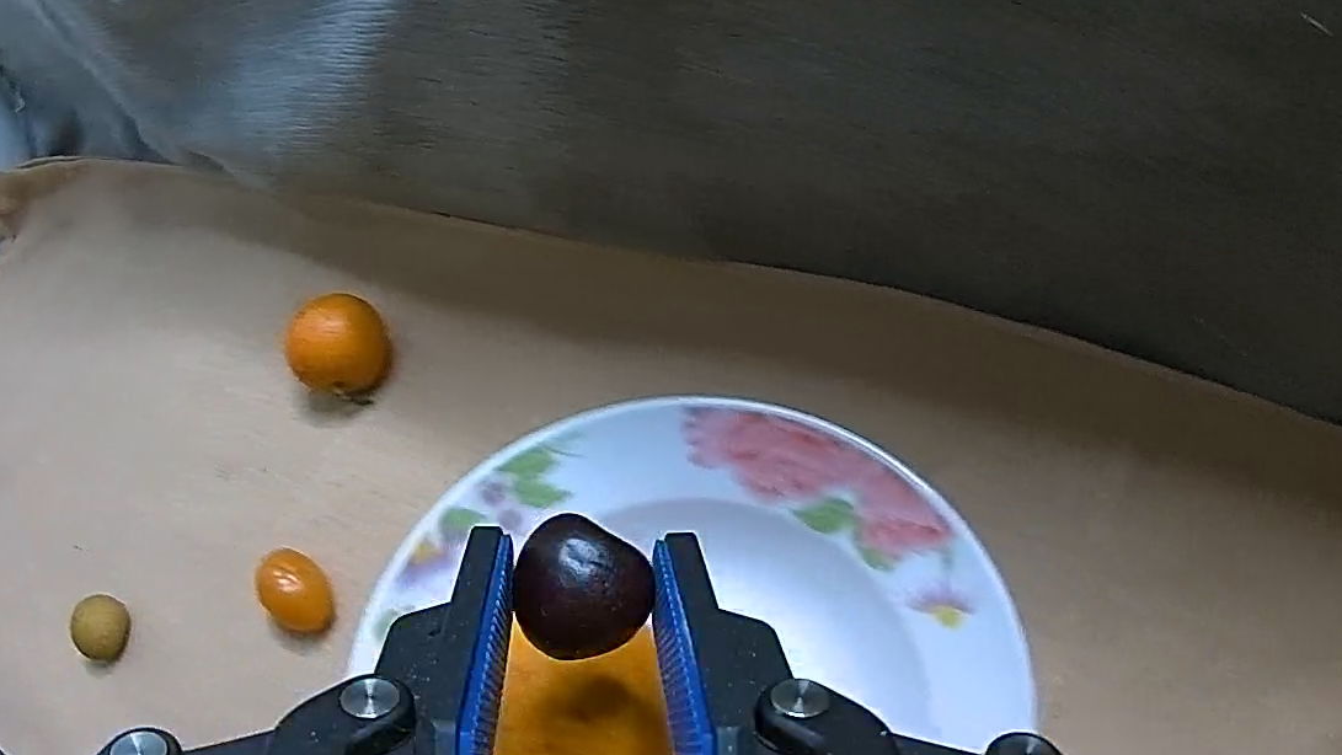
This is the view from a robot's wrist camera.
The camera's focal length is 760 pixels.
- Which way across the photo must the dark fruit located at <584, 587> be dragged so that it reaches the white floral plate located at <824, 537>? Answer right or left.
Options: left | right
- right
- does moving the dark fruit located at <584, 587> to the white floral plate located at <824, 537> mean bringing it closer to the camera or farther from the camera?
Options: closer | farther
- farther
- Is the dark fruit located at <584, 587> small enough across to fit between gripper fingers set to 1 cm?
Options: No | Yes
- No
